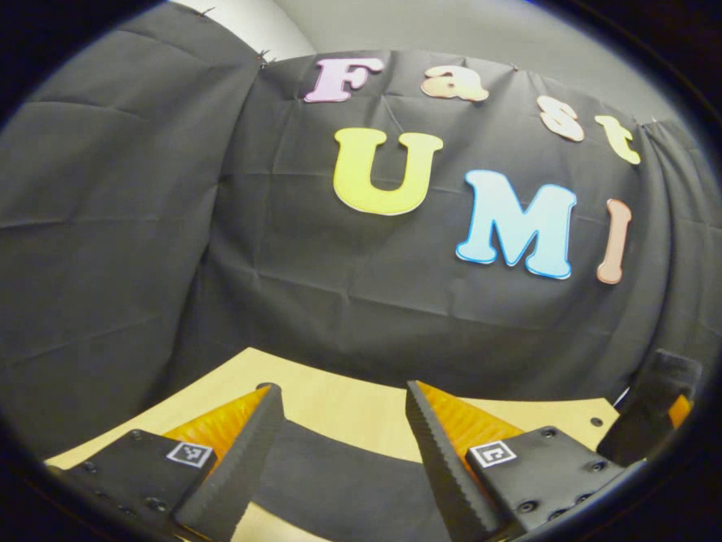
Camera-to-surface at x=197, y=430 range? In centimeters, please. 7.5cm.
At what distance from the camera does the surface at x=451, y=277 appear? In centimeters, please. 71.2cm.
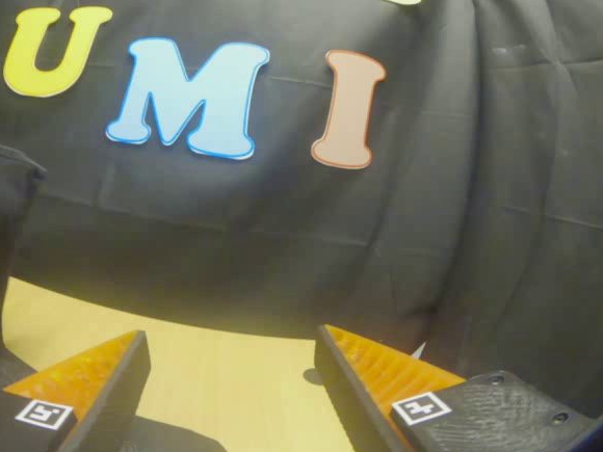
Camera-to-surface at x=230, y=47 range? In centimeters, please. 69.7cm.
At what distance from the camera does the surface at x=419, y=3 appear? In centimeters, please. 75.5cm.
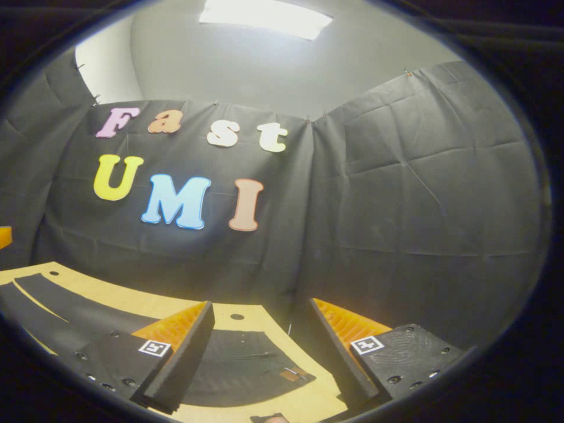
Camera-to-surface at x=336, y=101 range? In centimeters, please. 141.3cm.
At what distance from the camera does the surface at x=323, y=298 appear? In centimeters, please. 80.6cm.
